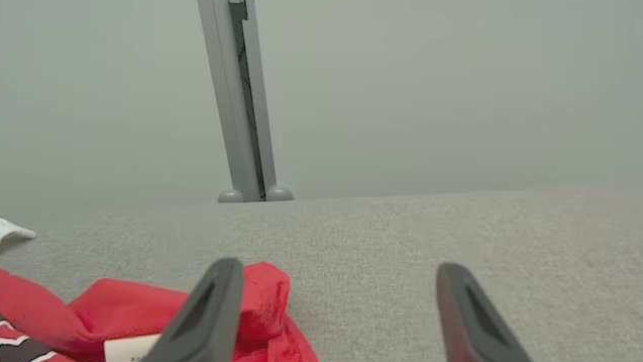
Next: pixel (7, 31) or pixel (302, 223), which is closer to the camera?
Pixel (302, 223).
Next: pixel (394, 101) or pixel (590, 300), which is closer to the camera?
Pixel (590, 300).
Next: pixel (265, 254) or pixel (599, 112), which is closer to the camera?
Pixel (265, 254).
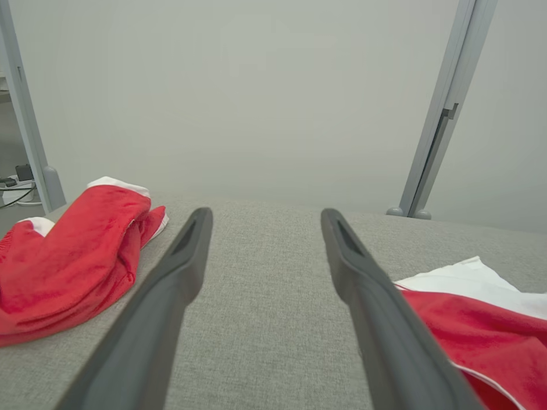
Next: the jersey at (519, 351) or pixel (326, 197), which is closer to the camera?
The jersey at (519, 351).
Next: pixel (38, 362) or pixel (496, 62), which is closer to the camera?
Pixel (38, 362).
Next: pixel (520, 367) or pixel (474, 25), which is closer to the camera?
Pixel (520, 367).
